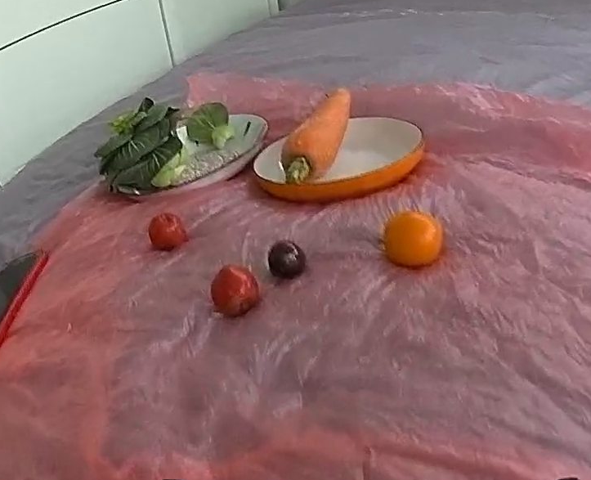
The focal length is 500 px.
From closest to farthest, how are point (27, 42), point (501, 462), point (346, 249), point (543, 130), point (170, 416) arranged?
point (501, 462) < point (170, 416) < point (346, 249) < point (543, 130) < point (27, 42)

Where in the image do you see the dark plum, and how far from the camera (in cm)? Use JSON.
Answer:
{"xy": [287, 259], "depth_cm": 35.7}

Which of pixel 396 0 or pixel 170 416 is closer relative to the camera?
pixel 170 416

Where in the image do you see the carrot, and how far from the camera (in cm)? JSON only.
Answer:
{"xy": [321, 131], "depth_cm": 48.2}

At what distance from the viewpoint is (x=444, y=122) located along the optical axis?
50.6 cm

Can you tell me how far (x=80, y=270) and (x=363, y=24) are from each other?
2.957 feet

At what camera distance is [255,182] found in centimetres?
52.0

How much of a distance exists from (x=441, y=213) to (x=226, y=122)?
360mm

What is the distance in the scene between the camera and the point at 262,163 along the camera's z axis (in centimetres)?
51.8

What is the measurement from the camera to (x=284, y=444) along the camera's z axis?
0.770 feet

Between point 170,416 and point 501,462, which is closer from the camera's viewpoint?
point 501,462

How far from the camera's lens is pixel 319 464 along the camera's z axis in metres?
0.218

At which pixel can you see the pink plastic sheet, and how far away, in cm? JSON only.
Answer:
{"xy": [352, 421], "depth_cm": 23.8}

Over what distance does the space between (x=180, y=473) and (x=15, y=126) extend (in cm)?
112.7

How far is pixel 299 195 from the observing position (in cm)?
45.6

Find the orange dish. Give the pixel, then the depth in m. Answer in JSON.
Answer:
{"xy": [385, 172], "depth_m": 0.437}

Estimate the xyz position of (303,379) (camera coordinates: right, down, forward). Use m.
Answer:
(0.004, 0.077, 0.273)

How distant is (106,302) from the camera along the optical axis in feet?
1.242

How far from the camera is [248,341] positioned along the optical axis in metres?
0.310

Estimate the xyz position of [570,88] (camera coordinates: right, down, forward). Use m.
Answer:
(0.380, -0.238, 0.631)

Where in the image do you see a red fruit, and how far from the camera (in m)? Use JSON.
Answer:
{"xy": [235, 290], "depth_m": 0.335}

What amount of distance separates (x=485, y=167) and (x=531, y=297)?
0.632ft
